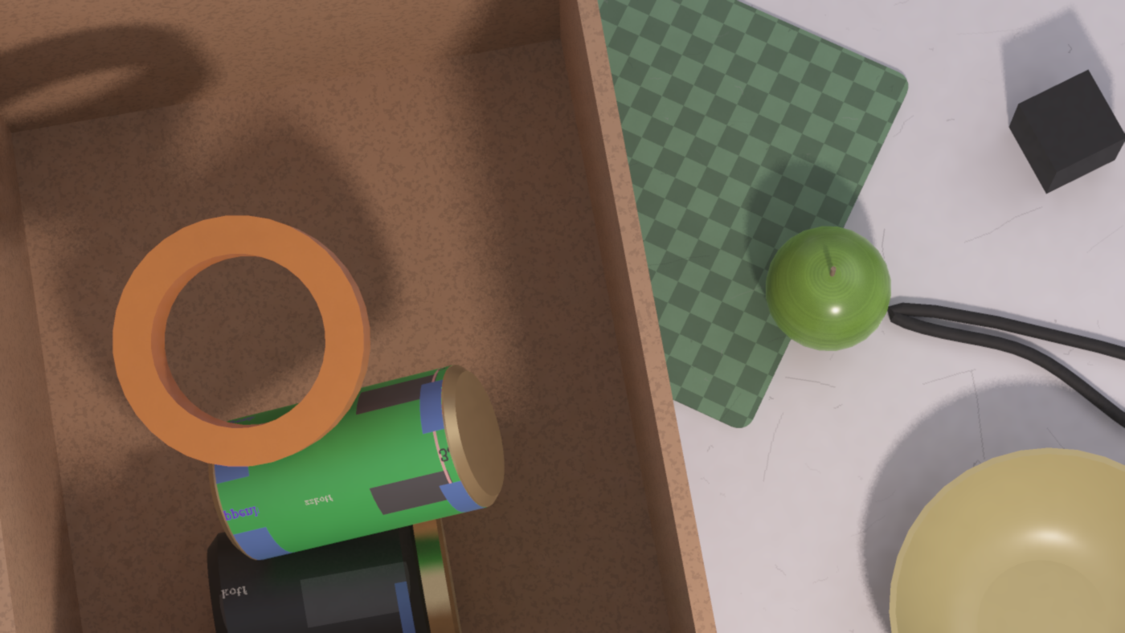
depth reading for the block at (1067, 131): 5.4 ft
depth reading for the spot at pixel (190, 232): 4.7 ft
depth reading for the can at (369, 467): 4.9 ft
